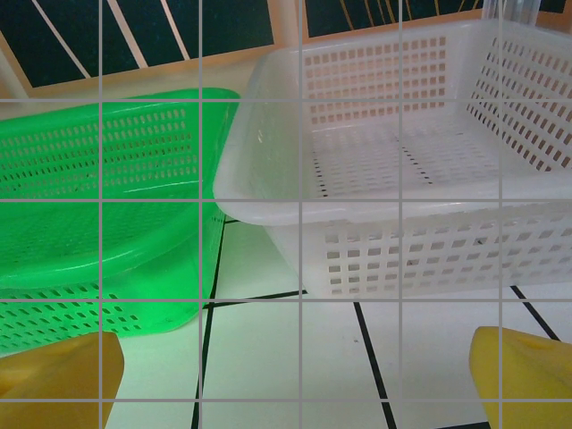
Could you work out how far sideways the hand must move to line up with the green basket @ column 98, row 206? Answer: 0.207m to the left.
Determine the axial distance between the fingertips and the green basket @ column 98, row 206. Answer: Around 0.279m.
